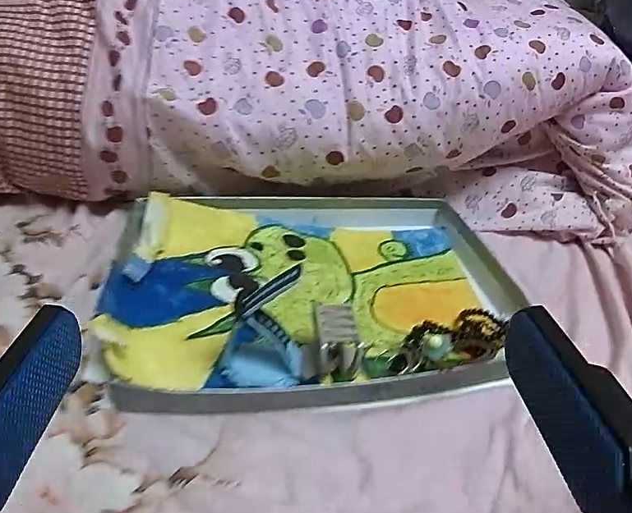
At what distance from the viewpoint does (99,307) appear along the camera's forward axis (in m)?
0.344

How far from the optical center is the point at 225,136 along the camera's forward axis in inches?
18.28

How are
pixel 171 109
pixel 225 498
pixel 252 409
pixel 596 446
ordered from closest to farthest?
pixel 596 446
pixel 225 498
pixel 252 409
pixel 171 109

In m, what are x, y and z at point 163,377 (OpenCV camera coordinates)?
(-0.111, 0.094, 0.359)

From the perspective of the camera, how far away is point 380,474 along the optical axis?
31.7 cm

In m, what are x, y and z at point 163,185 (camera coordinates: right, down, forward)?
(-0.156, -0.070, 0.497)

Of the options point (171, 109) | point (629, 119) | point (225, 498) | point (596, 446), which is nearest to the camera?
point (596, 446)

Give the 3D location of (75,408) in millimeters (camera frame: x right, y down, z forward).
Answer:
(-165, 113, 316)

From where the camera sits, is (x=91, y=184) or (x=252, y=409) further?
(x=91, y=184)

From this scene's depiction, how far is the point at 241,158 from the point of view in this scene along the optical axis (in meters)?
0.484

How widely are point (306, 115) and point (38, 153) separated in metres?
0.278

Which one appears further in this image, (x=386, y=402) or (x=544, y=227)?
(x=544, y=227)

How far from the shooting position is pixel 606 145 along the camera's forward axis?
0.533 m

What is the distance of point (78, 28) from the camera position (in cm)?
42.8

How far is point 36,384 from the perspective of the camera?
9.0 cm

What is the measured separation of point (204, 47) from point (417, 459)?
1.382 feet

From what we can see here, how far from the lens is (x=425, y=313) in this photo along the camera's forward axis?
0.463m

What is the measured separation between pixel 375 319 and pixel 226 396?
0.169 meters

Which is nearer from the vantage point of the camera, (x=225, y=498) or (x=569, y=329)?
(x=225, y=498)

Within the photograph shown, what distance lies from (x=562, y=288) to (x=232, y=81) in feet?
1.346

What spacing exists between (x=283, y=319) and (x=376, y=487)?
0.175 metres

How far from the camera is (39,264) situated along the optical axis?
43.4 centimetres

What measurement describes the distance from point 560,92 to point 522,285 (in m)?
0.217
